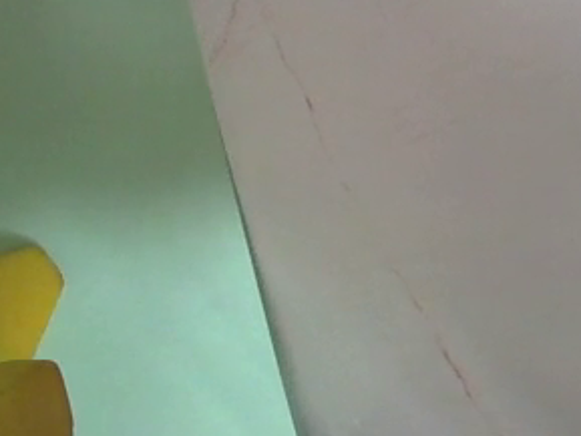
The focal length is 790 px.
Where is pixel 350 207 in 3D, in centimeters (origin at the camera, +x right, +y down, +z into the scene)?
(1.6, -0.3, 20.5)

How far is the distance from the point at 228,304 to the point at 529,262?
121 millimetres

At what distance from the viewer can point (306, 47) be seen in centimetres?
19.2

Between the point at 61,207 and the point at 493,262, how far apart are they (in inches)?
4.99

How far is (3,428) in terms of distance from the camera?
0.089 meters

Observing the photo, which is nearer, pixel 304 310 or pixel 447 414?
pixel 447 414

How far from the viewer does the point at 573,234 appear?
14.9 centimetres

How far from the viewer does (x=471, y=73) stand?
0.501 ft

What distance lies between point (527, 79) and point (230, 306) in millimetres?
143

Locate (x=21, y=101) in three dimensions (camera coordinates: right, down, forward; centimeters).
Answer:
(-7.4, -3.3, 22.8)

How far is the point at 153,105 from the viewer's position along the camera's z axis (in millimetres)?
237

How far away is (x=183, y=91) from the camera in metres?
0.237

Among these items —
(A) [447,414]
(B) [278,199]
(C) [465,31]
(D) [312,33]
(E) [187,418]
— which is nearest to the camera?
(C) [465,31]

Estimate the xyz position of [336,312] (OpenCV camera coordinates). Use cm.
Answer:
(1.4, 2.7, 23.2)

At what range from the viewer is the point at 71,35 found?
227 millimetres

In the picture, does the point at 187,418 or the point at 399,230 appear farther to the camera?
the point at 187,418

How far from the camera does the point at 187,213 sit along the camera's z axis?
0.248 m

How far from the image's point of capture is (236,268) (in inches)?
10.11

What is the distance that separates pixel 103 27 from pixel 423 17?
0.108 m

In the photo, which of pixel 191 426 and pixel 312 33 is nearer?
pixel 312 33

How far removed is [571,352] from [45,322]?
0.455ft

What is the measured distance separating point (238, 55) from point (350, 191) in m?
0.051

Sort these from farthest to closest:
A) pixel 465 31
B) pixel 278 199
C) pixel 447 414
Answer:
pixel 278 199, pixel 447 414, pixel 465 31
